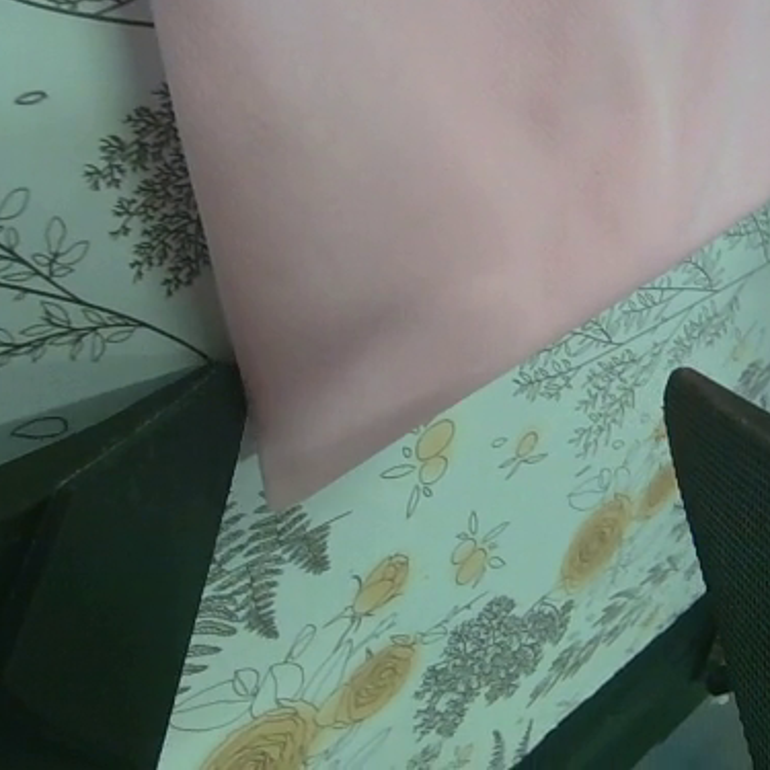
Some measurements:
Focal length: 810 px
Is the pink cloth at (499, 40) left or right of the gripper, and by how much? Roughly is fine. Right by 1 centimetre.
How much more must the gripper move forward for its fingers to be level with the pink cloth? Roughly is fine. 5 centimetres.
